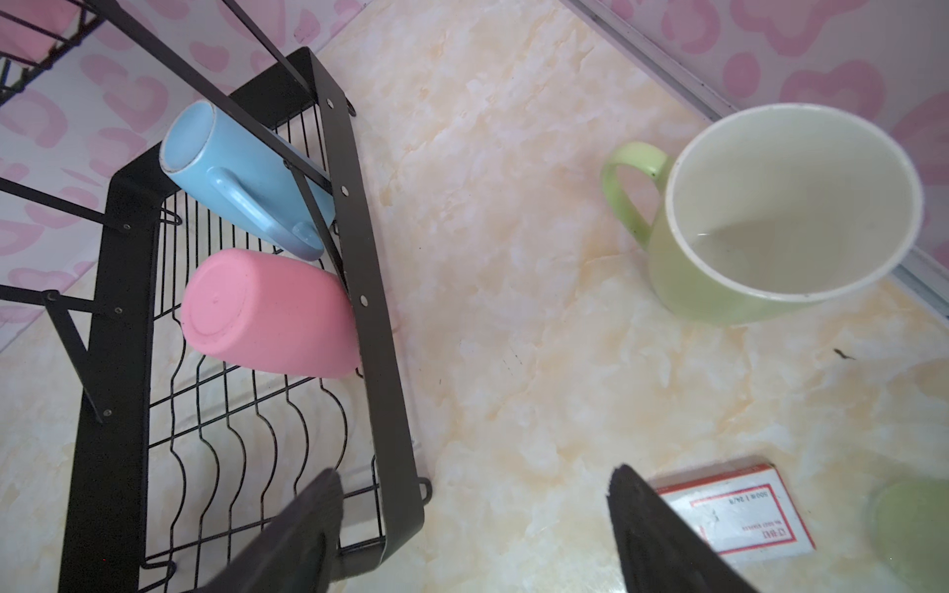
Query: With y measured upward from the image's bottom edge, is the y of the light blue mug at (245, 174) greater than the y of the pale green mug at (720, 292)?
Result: yes
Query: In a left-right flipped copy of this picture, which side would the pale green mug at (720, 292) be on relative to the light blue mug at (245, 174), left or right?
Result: left
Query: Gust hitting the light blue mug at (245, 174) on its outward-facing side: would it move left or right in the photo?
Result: right
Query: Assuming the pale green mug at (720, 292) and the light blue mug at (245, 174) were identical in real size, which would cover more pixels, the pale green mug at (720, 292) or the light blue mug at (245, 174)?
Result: the pale green mug
